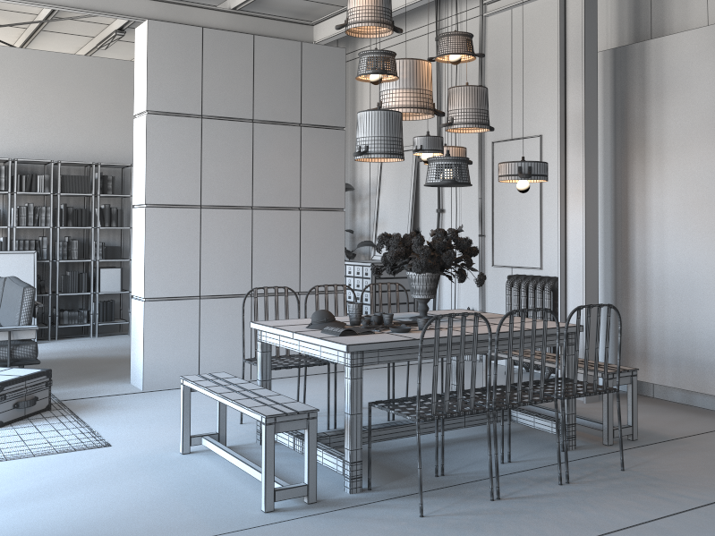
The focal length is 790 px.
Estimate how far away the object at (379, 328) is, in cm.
492.8
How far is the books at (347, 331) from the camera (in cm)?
465.6
